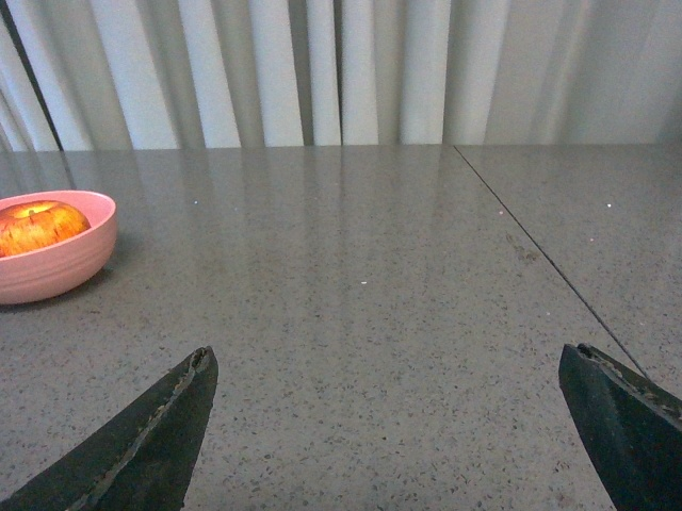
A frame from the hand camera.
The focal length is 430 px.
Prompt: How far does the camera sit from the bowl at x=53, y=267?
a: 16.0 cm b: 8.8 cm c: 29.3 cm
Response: c

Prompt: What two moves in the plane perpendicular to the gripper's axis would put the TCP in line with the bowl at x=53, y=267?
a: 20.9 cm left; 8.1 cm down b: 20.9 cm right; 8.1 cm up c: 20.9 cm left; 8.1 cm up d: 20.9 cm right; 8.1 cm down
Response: a

